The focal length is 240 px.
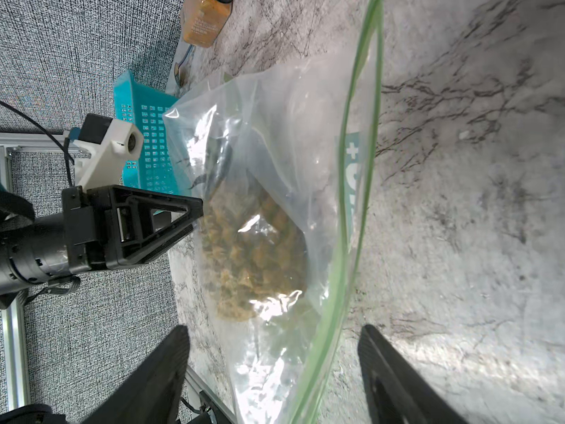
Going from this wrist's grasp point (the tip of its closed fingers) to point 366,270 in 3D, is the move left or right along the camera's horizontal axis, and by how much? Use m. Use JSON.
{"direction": "right", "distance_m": 0.070}

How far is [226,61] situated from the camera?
32.8 centimetres

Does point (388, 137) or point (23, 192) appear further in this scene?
point (23, 192)

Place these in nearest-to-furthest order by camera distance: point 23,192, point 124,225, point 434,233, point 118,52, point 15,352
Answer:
point 434,233, point 124,225, point 118,52, point 15,352, point 23,192

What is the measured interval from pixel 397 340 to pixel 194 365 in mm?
678

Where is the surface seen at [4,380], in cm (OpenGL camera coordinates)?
(-69.6, -39.2, -57.6)

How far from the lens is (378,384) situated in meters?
0.086

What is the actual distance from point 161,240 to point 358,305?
0.585 ft

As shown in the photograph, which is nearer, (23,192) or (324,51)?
(324,51)

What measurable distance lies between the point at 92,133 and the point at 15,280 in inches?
5.06

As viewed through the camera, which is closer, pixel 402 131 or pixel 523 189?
pixel 523 189

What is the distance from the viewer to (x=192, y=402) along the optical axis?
0.679 metres

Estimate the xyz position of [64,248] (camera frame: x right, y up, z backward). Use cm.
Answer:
(-17.1, -2.6, -18.0)

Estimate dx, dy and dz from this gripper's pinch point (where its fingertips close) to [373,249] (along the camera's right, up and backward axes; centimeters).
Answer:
(7.3, 2.2, -9.0)

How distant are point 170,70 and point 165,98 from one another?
16.7cm

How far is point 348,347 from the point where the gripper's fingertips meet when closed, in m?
0.151

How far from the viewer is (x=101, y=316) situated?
0.712 meters

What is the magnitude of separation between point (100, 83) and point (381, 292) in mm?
762

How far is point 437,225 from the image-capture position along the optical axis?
0.490 ft

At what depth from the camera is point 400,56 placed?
153 mm

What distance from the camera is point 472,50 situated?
4.96 inches

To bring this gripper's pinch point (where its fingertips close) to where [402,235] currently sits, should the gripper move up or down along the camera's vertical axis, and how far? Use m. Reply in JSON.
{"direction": "up", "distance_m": 0.033}

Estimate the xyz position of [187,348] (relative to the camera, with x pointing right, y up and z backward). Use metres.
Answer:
(-0.039, -0.052, -0.096)

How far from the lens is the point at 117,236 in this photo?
18.3cm

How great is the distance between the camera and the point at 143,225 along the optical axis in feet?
0.657

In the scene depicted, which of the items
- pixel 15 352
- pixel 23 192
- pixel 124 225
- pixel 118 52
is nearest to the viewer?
pixel 124 225

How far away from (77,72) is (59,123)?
0.244 meters
